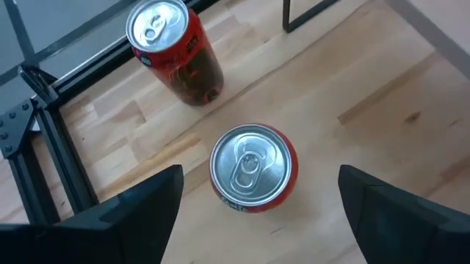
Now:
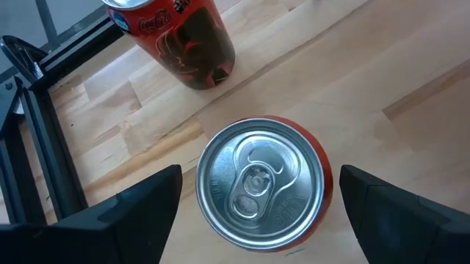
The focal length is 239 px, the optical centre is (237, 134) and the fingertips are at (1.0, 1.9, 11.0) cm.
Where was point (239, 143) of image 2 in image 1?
[237, 141]
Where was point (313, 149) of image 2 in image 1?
[285, 144]
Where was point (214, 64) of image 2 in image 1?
[209, 87]
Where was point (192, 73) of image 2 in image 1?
[192, 94]
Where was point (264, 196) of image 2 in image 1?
[255, 173]
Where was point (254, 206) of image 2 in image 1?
[249, 180]
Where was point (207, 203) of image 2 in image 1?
[218, 180]
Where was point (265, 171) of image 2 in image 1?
[255, 157]
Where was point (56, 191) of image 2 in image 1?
[75, 196]
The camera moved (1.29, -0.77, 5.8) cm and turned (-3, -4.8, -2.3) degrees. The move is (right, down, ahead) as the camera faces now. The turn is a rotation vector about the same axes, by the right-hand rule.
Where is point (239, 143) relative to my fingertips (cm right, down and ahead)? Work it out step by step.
In image 1: (237, 141)
Lens distortion: small
With the camera's turn undone = (237, 141) rotated by (3, 4.8, 2.3) degrees = (257, 129)
Parallax in x = 257 - 239 = 18 px
Pixels from centre = 257 - 237 = 20 px
Depth = (focal length × move right - pixels from centre × move ahead) / parallax = (239 × 1.29 - 20 × 5.8) / 18 = (308.31 - 116) / 18 = 192.31 / 18 = 10.7 cm
Right of the camera = (x - centre x) × depth / focal length = (239 - 237) × 10.7 / 239 = 0.1 cm
Down from the camera = (y - centre y) × depth / focal length = (143 - 134) × 10.7 / 239 = 0.4 cm
Offset = (right, down, depth) - fingertips = (0.1, 0.4, 10.7) - (1.0, 1.9, 11.0) = (-0.9, -1.5, -0.3) cm
If I closed now, would that point be between the fingertips? maybe
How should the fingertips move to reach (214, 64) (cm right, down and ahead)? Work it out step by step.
In image 1: (209, 87)
Lens distortion: small
With the camera's turn undone = (209, 87) rotated by (3, 4.8, 2.3) degrees = (231, 73)
Parallax in x = 231 - 214 = 17 px
Pixels from centre = 231 - 237 = -6 px
Depth = (focal length × move right - pixels from centre × move ahead) / parallax = (239 × 1.29 - (-6) × 5.8) / 17 = (308.31 - (-34.8)) / 17 = 343.11 / 17 = 20.2 cm
Right of the camera = (x - centre x) × depth / focal length = (214 - 237) × 20.2 / 239 = -1.9 cm
Down from the camera = (y - centre y) × depth / focal length = (64 - 134) × 20.2 / 239 = -5.9 cm
Offset = (right, down, depth) - fingertips = (-1.9, -5.9, 20.2) - (1.0, 1.9, 11.0) = (-2.9, -7.8, 9.2) cm
If I closed now, would that point be between the fingertips? no
